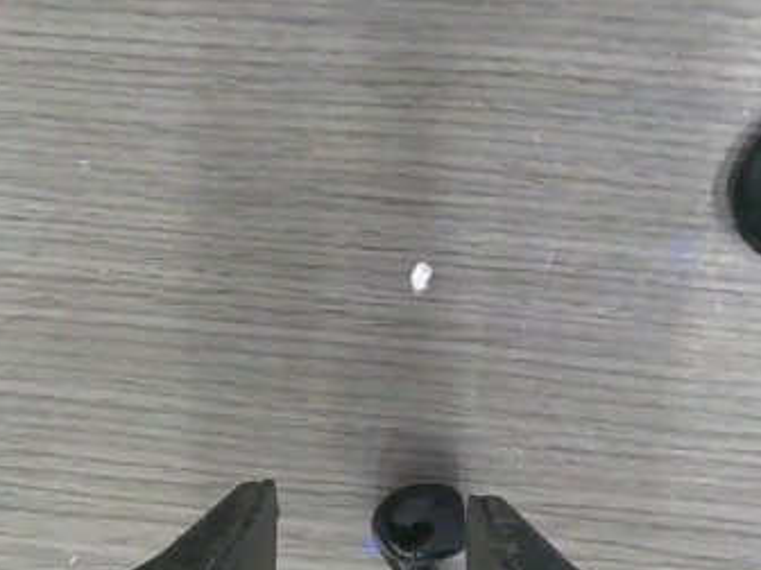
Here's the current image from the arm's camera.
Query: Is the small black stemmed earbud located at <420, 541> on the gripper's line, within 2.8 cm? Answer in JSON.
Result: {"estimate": true}
